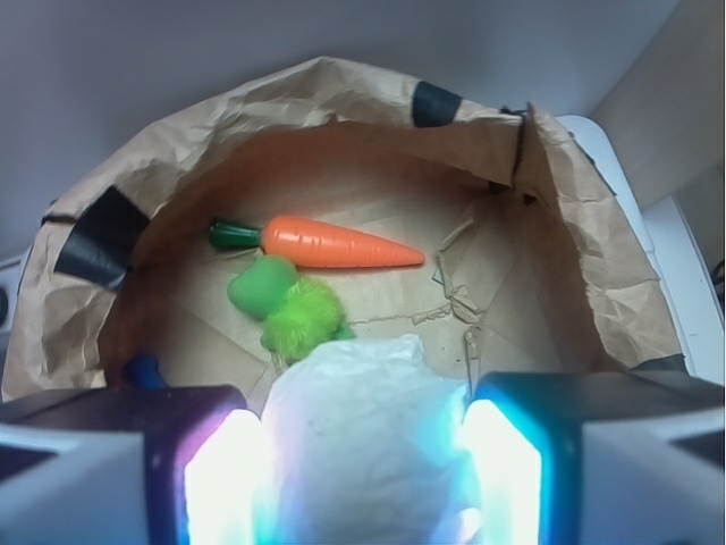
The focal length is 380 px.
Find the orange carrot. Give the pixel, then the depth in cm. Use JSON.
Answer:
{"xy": [339, 242], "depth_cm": 24.7}

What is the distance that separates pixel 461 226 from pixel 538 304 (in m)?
0.071

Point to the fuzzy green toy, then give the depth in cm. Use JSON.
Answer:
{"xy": [303, 318], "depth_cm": 21.9}

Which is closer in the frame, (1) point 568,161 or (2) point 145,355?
(1) point 568,161

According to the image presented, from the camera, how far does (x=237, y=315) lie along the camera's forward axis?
25.1cm

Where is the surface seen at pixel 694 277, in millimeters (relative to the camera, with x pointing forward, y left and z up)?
(241, -246, 0)

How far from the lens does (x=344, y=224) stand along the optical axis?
0.262 meters

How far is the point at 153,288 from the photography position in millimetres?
258

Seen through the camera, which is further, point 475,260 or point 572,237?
point 475,260

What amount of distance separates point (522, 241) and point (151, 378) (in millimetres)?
260

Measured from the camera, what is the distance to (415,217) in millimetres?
259

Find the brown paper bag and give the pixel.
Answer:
(339, 103)

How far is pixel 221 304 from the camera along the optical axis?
253 millimetres

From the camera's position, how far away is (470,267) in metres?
0.247

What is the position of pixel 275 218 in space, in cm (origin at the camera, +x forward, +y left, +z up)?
(25.5, 4.8, 4.0)

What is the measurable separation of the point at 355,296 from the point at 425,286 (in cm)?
4.7

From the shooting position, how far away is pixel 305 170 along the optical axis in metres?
0.257

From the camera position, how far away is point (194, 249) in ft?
0.867

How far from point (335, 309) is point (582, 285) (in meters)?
0.131

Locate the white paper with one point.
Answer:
(357, 436)
